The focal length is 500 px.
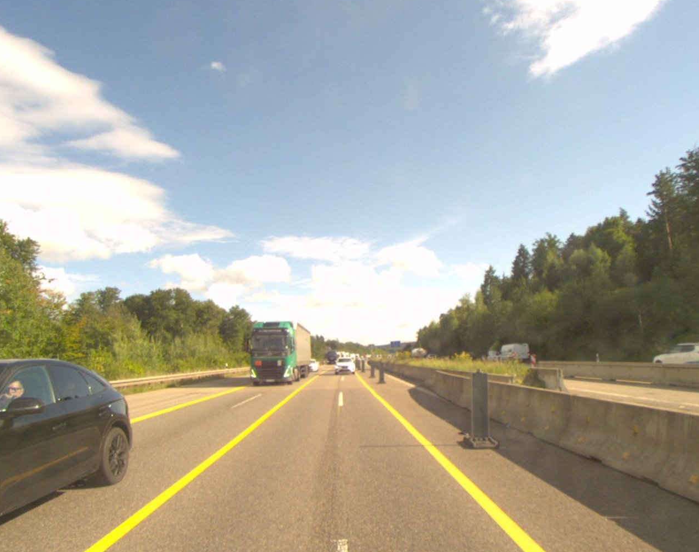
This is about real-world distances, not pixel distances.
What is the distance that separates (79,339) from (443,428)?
75.9 m

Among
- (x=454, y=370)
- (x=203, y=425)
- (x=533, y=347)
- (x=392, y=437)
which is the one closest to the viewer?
(x=392, y=437)

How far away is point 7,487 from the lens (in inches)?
156

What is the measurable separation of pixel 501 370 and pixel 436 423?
22.3ft

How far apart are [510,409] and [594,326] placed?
51004mm

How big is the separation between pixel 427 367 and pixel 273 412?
16917 mm

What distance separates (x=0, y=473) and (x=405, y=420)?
9610 millimetres

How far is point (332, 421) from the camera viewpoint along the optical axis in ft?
40.6

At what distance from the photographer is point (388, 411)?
1425cm

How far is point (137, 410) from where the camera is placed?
55.2 feet

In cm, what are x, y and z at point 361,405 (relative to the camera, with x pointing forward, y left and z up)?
(1662, -38, -440)

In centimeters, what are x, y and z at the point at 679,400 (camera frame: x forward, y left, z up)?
(1381, -911, -349)

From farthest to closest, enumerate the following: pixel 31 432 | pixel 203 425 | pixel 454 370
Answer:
pixel 454 370 > pixel 203 425 > pixel 31 432

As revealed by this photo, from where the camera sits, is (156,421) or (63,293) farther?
(63,293)

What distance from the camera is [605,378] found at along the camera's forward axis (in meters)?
22.4

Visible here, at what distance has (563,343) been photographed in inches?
2491

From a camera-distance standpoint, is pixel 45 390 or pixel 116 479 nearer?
pixel 45 390

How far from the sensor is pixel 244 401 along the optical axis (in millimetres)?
18852

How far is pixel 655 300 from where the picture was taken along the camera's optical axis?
156ft

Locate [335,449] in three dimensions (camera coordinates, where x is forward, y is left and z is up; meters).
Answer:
(8.63, 0.25, -3.12)

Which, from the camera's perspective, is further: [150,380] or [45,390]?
[150,380]

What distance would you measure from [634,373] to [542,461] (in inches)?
620

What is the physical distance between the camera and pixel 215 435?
1074 cm
